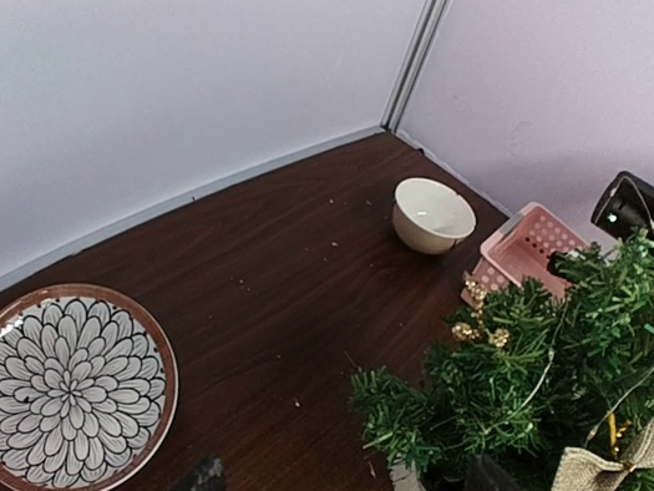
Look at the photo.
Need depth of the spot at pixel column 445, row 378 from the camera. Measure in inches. about 7.8 in
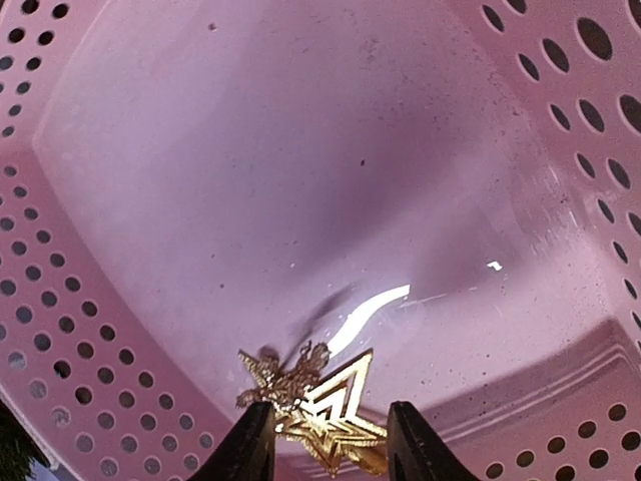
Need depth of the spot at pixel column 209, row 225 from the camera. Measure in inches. about 5.0 in
